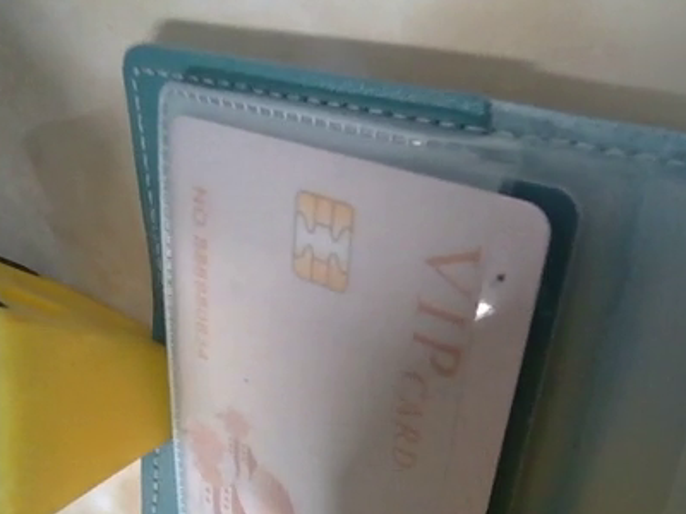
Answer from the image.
I'm trying to tell which is farther from the camera, the spot at pixel [179, 185] or the spot at pixel [619, 496]. Answer in JSON. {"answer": "spot at pixel [179, 185]"}
Determine whether the spot at pixel [225, 422] or the spot at pixel [654, 468] is closer to the camera. Answer in JSON. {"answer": "spot at pixel [654, 468]"}
is the spot at pixel [422, 177] further away than 4 centimeters from cam
Answer in JSON. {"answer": true}
Using depth, how far is the spot at pixel [359, 74] from the white credit card @ [342, 370], in centimeters? Answer in JSON. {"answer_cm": 3.8}
From the camera, how far is the white credit card @ [342, 370], in centimeters? Answer in JSON. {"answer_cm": 8.9}
How far does the camera sit from the spot at pixel [359, 74], in centimeters? Answer in JSON. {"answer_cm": 8.5}
Please estimate how far the spot at pixel [422, 177] lies from the spot at pixel [179, 185]. (Unit: centimeters) Answer in JSON. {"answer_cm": 3.9}
